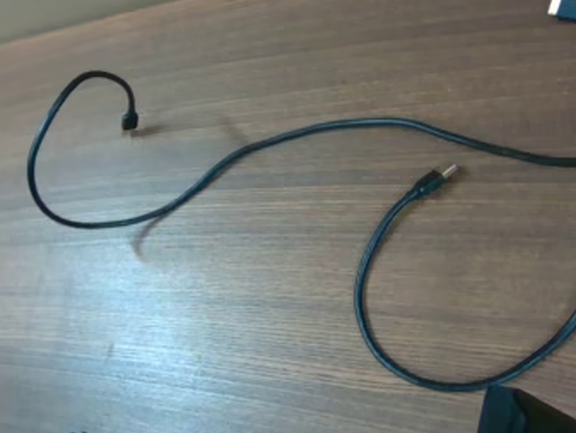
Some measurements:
Question: How do I reposition the tool tip sideways and up or down so it's aimed at the small plug seen at column 568, row 7?
Answer: 250 mm right and 39 mm up

Question: If the hand keeps moving straight where it points, how far until the fingertips are level with the small plug seen at column 568, row 7?
Answer: 356 mm

